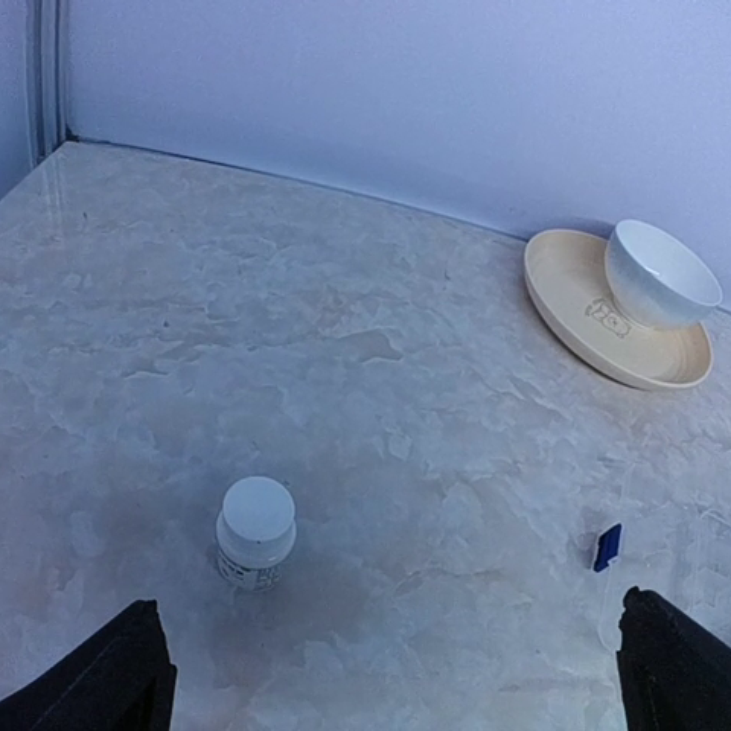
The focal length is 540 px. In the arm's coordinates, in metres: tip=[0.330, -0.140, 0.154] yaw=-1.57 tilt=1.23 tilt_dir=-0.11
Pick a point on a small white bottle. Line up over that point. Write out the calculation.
Small white bottle: at (255, 521)
Spot straight below the gripper: (292, 712)
Gap right in the picture ≈ -0.026 m
Gap up in the picture ≈ 0.063 m
Picture right, in the arm's axes = (cos(yaw), sin(yaw)) = (cos(-1.57), sin(-1.57)) = (0.001, -1.000)
Picture up, in the arm's axes = (-sin(yaw), cos(yaw)) = (1.000, 0.001)
Move = gap right × picture right + gap up × picture up = -0.026 × (0.001, -1.000) + 0.063 × (1.000, 0.001) = (0.063, 0.026) m
New position = tip + move = (0.330, -0.140) + (0.063, 0.026) = (0.393, -0.114) m
Length of the move = √(0.063² + 0.026²) = 0.068 m
Lined up before the move (within 0.02 m)? 0.068 ≥ 0.02, so no
